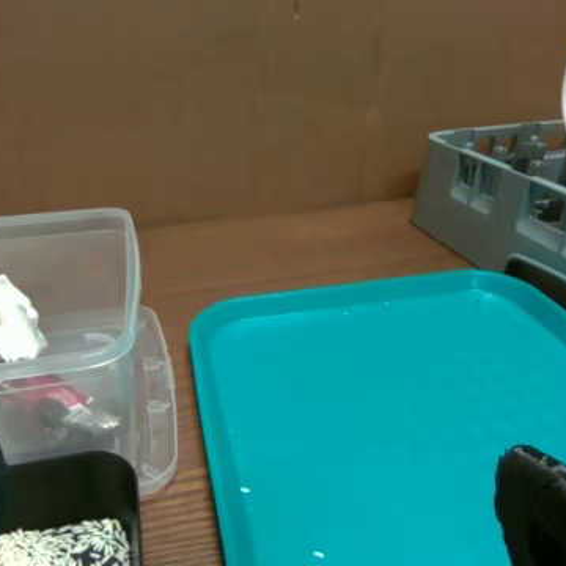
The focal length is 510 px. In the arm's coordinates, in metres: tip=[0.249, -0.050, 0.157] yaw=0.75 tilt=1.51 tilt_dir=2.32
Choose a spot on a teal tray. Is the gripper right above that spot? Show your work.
Teal tray: pixel (376, 382)
Spot straight below the gripper: below the image
Offset right in the image ≈ 0.087 m
Offset up in the image ≈ 0.215 m
Image right, in the arm's axes = (cos(yaw), sin(yaw)) = (cos(0.75), sin(0.75)) = (0.732, 0.682)
Image up, in the arm's axes = (-sin(yaw), cos(yaw)) = (-0.682, 0.732)
Move = offset right × image right + offset up × image up = 0.087 × (0.732, 0.682) + 0.215 × (-0.682, 0.732) = (-0.083, 0.217) m
Target = tip + move = (0.249, -0.050) + (-0.083, 0.217) = (0.166, 0.167) m
Length of the move = √((-0.083)² + 0.217²) = 0.232 m
Lined up (within 0.02 m)? 0.232 ≥ 0.02, so no
